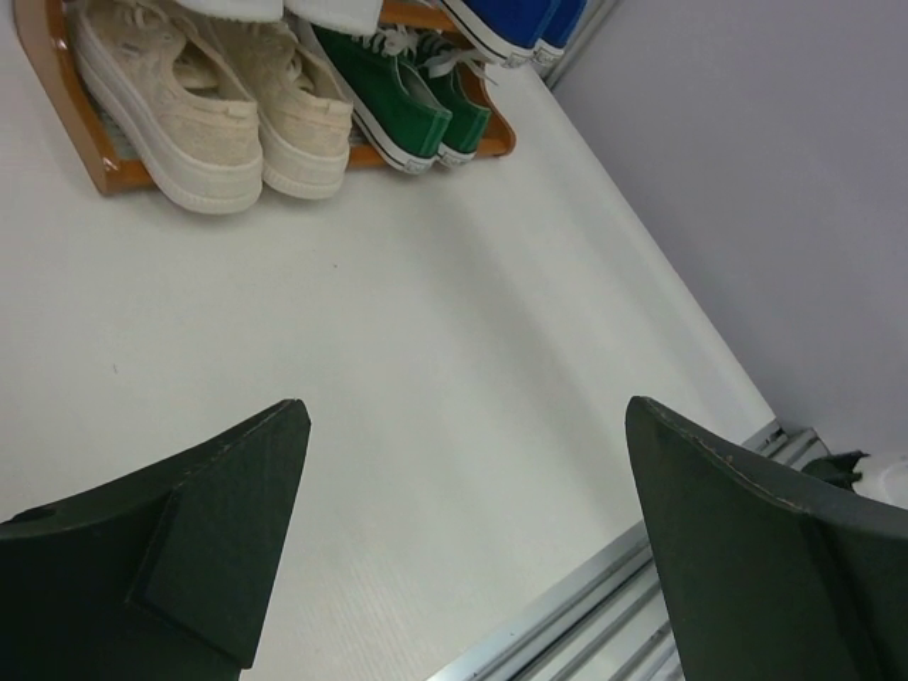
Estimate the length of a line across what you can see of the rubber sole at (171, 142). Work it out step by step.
True span ≈ 16.3 cm
Endpoints: (80, 73), (251, 204)
Span in the image = sqrt((251 - 80)^2 + (204 - 73)^2) = 215 px
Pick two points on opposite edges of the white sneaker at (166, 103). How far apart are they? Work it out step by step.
True span ≈ 9.4 cm
Endpoints: (125, 133), (225, 62)
Span in the image = sqrt((225 - 125)^2 + (133 - 62)^2) = 123 px
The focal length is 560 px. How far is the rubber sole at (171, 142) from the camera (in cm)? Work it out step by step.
Distance from the camera = focal length * true span / span in the image = 560 * 16.3 / 215 = 42.5 cm
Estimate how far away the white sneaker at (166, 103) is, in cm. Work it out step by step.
Distance from the camera = focal length * true span / span in the image = 560 * 9.4 / 123 = 42.8 cm
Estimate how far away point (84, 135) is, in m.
0.412
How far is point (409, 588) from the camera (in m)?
0.395
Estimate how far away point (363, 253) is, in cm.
53.4
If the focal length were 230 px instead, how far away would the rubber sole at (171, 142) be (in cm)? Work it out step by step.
Distance from the camera = focal length * true span / span in the image = 230 * 16.3 / 215 = 17.4 cm
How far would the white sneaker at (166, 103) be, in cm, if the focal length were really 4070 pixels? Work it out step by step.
Distance from the camera = focal length * true span / span in the image = 4070 * 9.4 / 123 = 311.0 cm
